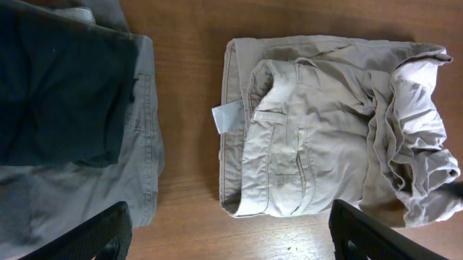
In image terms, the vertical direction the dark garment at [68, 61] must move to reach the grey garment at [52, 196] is down.
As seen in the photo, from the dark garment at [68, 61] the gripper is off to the right.
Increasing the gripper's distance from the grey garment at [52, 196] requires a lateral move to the right.
